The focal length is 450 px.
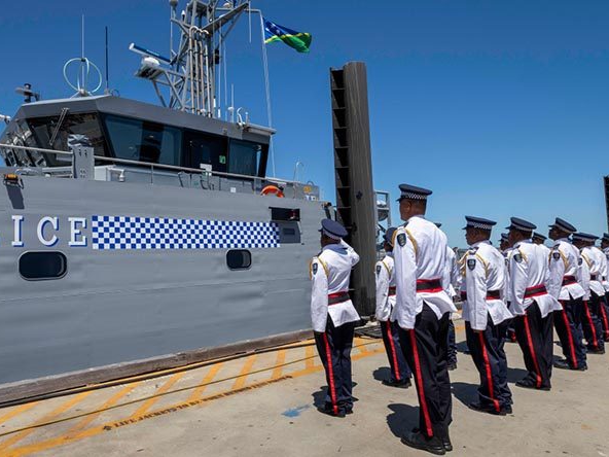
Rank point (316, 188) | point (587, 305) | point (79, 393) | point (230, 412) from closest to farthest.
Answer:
point (230, 412) < point (79, 393) < point (587, 305) < point (316, 188)

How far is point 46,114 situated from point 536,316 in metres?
8.40

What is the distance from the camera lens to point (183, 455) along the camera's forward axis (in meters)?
3.84

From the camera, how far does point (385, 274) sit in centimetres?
630

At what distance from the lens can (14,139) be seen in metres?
8.99

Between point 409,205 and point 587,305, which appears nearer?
point 409,205

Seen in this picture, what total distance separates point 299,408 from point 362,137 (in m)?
6.17

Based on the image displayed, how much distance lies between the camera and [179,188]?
7.52 metres

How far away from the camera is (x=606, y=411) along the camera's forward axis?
486 centimetres

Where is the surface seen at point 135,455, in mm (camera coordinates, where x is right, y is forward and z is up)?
(-1473, 3853, -1970)

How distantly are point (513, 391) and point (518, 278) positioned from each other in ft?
4.49

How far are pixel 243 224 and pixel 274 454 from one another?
16.5 ft

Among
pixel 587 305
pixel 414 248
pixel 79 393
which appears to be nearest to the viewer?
pixel 414 248

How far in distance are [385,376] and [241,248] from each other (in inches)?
136

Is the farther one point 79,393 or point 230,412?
point 79,393

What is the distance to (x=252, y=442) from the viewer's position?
4.10 metres

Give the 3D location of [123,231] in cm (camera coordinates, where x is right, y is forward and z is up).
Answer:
(-275, 674, -4)

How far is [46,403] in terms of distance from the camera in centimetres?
543

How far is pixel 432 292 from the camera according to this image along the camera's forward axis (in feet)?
13.5

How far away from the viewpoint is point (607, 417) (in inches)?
184

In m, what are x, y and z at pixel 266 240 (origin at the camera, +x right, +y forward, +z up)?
(-0.74, 8.77, -0.23)

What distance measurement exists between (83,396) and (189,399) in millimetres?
1472
